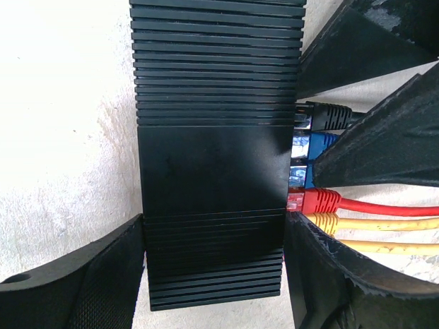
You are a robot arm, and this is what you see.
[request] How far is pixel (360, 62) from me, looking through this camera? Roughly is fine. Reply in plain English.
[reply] Pixel (360, 62) sits 14 centimetres from the camera.
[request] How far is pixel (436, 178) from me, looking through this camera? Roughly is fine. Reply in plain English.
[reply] Pixel (436, 178) sits 10 centimetres from the camera.
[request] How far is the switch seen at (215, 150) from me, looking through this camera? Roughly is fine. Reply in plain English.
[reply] The switch seen at (215, 150) sits 13 centimetres from the camera.
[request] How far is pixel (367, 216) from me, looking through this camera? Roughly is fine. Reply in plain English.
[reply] Pixel (367, 216) sits 19 centimetres from the camera.
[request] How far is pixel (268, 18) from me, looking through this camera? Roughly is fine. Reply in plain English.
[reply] Pixel (268, 18) sits 11 centimetres from the camera.
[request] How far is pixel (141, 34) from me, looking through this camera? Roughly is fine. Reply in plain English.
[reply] Pixel (141, 34) sits 11 centimetres from the camera.
